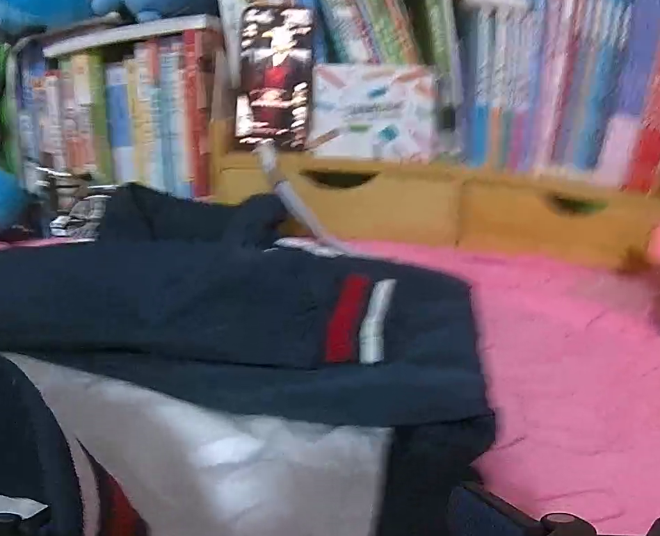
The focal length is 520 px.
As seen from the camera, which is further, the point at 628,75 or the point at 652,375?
the point at 628,75

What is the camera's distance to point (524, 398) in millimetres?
329

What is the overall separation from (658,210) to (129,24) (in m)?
0.628

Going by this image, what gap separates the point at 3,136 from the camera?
611 mm

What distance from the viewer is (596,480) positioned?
0.825 feet

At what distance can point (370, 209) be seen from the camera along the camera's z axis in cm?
54.6

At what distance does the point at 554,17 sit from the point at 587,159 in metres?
0.156

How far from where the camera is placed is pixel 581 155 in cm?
49.6

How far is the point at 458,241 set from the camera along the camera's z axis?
530 millimetres

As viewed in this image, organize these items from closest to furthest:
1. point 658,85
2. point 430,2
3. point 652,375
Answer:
point 652,375 → point 658,85 → point 430,2

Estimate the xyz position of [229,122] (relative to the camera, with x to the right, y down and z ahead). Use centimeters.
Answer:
(-11.2, -17.1, 58.4)

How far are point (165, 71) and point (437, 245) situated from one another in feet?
1.181

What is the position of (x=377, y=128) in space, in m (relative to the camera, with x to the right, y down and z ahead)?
(0.053, -0.152, 0.555)

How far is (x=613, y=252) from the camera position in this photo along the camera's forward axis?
1.586 ft

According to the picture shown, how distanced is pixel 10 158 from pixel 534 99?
0.651 meters

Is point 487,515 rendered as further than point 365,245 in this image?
No

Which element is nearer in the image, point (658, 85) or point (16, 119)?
point (658, 85)

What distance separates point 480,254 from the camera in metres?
0.525

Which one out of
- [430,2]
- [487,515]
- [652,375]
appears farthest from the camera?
[430,2]

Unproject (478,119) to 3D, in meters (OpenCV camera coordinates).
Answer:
(0.156, -0.160, 0.522)

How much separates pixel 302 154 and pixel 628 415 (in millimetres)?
408

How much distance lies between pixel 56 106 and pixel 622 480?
0.698 m

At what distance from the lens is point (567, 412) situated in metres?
0.315
